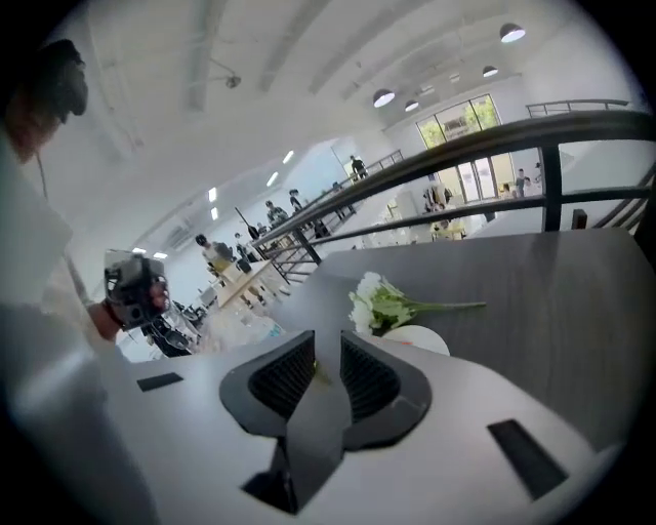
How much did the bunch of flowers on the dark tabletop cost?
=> The photo doesn't show what the flowers cost, so I can't tell.
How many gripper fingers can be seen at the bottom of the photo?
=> Two fingers
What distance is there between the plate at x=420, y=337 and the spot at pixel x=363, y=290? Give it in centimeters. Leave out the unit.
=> 16.3
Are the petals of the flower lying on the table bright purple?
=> No, the petals are white.
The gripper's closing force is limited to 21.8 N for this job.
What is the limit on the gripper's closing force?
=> The closing force is limited to 21.8 N.
